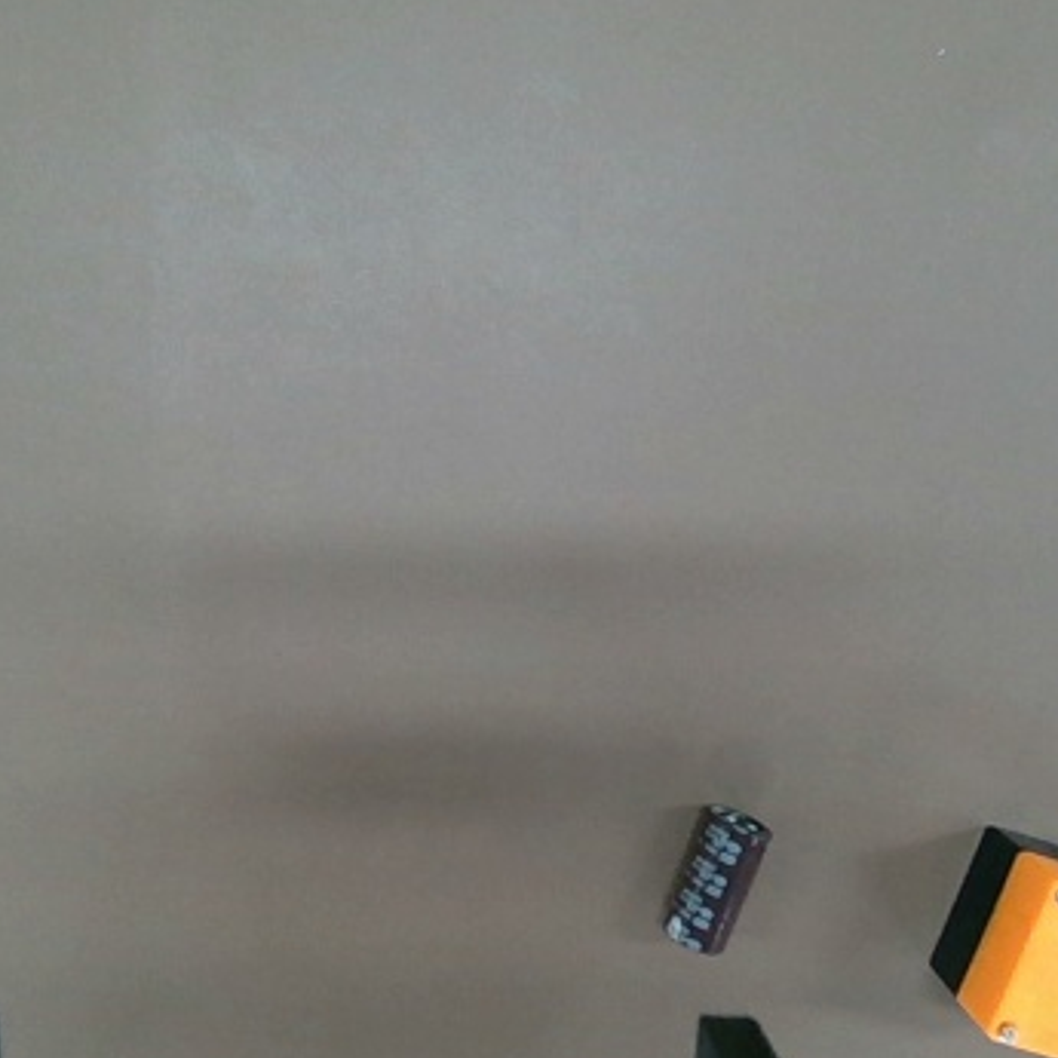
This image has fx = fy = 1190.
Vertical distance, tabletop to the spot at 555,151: 0.000 metres.
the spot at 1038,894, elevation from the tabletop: 0.053 metres.
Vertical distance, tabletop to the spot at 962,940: 0.018 metres.
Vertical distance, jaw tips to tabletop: 0.368 metres.
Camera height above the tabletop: 0.516 metres.
